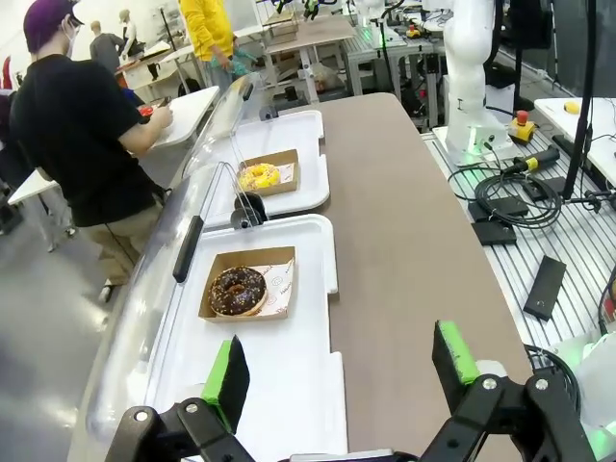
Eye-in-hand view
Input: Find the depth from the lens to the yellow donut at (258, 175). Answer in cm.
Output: 76.7 centimetres
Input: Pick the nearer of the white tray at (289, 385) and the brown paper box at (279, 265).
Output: the white tray
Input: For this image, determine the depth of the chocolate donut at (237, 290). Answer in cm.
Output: 52.7 centimetres
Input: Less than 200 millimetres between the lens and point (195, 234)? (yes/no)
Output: no
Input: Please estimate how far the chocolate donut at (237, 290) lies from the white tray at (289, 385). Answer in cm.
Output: 17.5 centimetres
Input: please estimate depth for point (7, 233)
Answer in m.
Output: 3.004 metres
